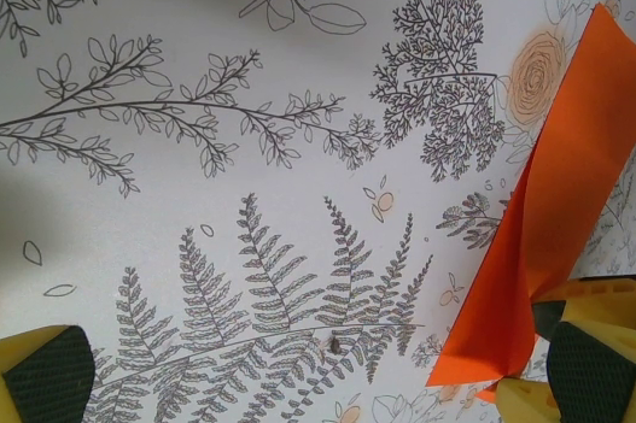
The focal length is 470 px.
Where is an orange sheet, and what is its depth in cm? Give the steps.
Pixel: (612, 84)
Opposite edges: (480, 380), (631, 42)
Size in pixels = sqrt((631 - 480)^2 + (380 - 42)^2) = 370 px
True size ≈ 19.3 cm
Depth = focal length * true size / size in pixels = 470 * 19.3 / 370 = 24.5 cm
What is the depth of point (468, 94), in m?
0.18
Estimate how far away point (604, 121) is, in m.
0.25
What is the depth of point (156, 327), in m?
0.13
